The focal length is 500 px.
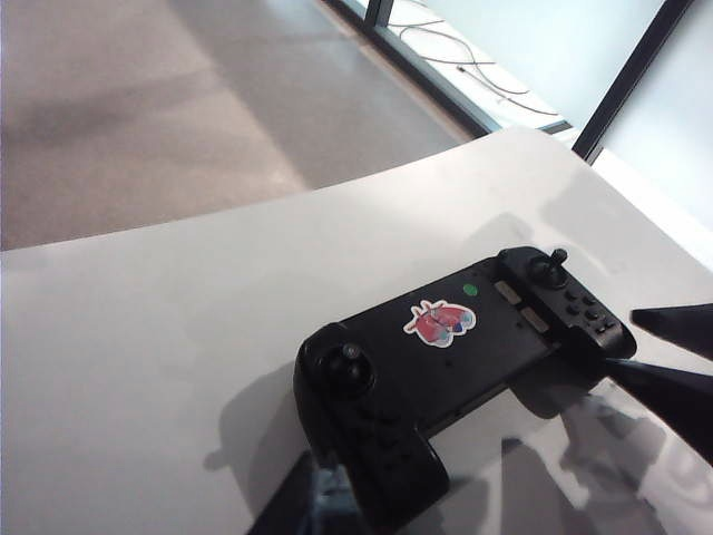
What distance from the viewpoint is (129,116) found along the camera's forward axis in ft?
4.897

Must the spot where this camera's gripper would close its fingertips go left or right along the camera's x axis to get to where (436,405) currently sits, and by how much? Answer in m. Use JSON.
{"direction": "right", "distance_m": 0.048}

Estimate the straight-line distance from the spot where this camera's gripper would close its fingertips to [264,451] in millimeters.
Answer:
188

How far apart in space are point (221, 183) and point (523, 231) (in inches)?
43.91

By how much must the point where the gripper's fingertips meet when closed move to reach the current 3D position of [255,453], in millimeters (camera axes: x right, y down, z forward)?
(-49, 59, 172)

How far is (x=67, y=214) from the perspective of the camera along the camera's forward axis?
1210 mm

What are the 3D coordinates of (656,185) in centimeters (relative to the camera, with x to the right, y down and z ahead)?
(78.2, -22.4, 136.8)

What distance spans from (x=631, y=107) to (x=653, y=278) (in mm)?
1126

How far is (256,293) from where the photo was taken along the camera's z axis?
331 mm

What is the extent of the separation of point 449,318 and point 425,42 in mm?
2102

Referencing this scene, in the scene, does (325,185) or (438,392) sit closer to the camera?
(438,392)

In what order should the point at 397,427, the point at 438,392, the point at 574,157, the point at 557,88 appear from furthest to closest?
the point at 557,88, the point at 574,157, the point at 438,392, the point at 397,427

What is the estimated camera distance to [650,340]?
15.38 inches

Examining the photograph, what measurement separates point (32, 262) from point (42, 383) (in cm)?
8.4

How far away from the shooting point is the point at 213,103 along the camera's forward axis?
1625mm

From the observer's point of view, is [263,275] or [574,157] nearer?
[263,275]

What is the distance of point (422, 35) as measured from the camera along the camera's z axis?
220.4 centimetres

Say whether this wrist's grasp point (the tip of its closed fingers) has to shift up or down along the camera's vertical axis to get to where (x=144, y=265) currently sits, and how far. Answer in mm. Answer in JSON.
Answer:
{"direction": "up", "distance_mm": 40}

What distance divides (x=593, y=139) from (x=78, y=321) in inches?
58.31

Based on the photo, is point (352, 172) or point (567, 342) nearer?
point (567, 342)

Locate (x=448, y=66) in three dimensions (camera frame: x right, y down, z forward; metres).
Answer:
(0.337, -0.829, 2.077)

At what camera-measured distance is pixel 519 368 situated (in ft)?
1.011

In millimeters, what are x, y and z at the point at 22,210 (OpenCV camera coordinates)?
(-803, -137, 1189)

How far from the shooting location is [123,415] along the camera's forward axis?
0.263 meters

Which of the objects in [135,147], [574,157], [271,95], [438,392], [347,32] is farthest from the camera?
[347,32]

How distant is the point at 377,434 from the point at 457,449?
0.239 feet

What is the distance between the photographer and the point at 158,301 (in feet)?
1.019
